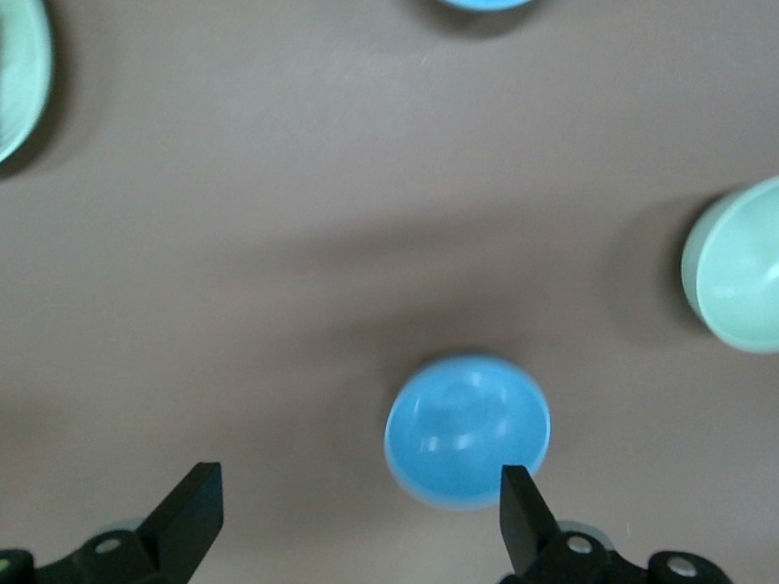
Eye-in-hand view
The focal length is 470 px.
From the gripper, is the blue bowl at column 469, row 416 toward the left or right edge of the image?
right
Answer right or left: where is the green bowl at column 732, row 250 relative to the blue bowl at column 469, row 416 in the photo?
right
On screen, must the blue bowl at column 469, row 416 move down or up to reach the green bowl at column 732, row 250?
up
